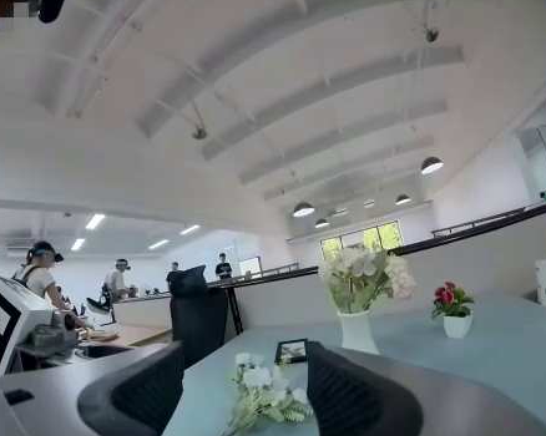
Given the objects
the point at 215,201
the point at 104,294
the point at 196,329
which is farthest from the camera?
the point at 215,201

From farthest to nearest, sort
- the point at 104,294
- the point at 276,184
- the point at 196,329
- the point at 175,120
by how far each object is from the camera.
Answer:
the point at 276,184 → the point at 175,120 → the point at 104,294 → the point at 196,329

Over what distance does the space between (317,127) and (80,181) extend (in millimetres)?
4442

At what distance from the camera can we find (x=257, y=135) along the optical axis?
383.3cm

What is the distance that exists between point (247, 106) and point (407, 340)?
3.695 meters

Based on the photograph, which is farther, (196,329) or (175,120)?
(175,120)

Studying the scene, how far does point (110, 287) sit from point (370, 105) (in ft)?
18.954

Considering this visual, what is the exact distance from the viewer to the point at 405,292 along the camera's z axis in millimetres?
239

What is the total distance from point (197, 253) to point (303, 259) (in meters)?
3.421

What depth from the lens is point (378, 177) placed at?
6.063 meters

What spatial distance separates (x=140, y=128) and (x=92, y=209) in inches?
63.20

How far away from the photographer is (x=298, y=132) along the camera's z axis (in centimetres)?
418.5

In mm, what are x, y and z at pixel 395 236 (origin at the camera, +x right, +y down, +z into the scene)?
(3993, 467, 5729)

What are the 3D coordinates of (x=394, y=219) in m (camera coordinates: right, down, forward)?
(3.951, -0.044, 5.799)

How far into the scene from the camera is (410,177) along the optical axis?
5.882 meters

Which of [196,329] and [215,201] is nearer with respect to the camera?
[196,329]

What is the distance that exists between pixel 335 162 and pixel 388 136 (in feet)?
5.172

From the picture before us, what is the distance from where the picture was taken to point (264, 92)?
2999 mm

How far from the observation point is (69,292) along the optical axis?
326.1cm

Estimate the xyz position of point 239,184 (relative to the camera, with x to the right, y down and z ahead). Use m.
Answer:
(-0.893, -0.924, 5.178)

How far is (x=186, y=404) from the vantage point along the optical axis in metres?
0.291

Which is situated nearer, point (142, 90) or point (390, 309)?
point (390, 309)

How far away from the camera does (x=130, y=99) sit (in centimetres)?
205.0
